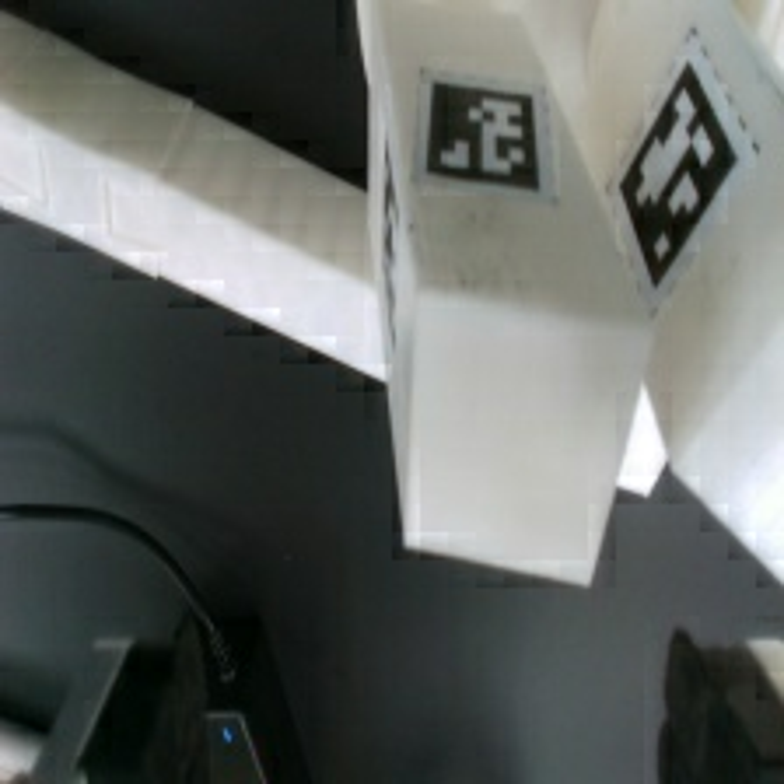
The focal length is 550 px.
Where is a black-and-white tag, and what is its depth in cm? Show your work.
Pixel: (474, 131)
Endpoints: (423, 125), (551, 144)
Size in pixels = sqrt((551 - 423)**2 + (144 - 125)**2) = 129 px
Real size ~ 2.4 cm
Depth = focal length * real size / size in pixels = 550 * 2.4 / 129 = 10.2 cm
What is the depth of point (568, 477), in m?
0.09
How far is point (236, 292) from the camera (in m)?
0.18
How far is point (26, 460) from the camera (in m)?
0.26
